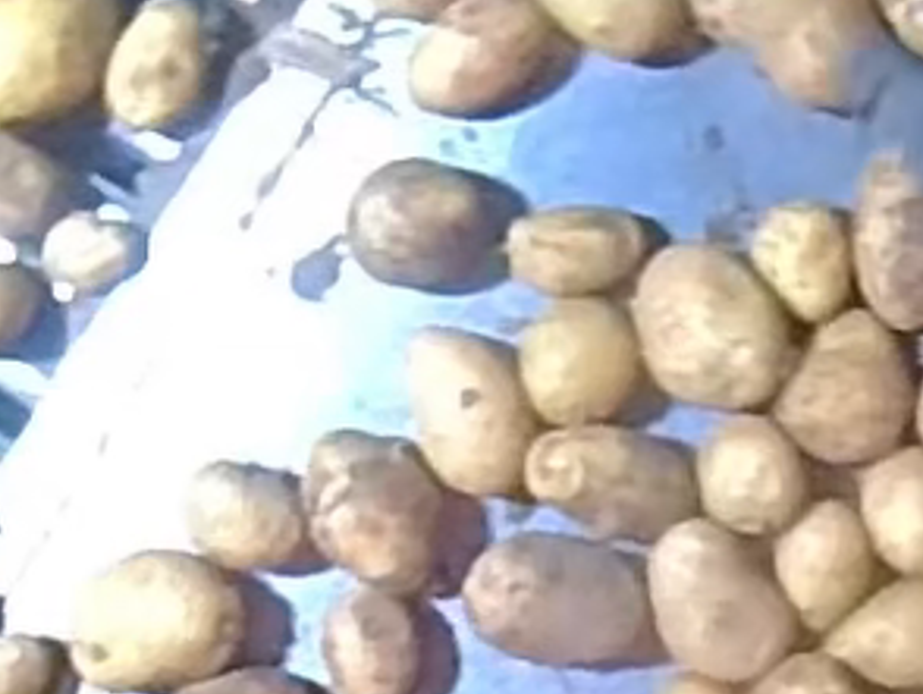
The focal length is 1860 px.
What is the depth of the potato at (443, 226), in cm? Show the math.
Opposite edges: (347, 212), (521, 212)
Real span ~ 5.9 cm
Span in pixels = 521 - 347 = 174 px
Depth = focal length * real span / span in pixels = 1860 * 5.9 / 174 = 63.1 cm
